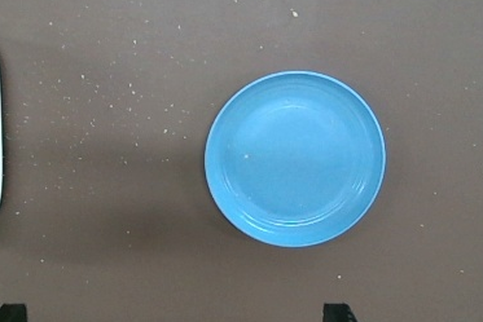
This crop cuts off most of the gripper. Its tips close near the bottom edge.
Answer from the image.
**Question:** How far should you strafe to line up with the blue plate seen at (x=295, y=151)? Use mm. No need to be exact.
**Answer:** 108 mm to the right.

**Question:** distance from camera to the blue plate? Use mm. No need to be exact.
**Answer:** ~568 mm.

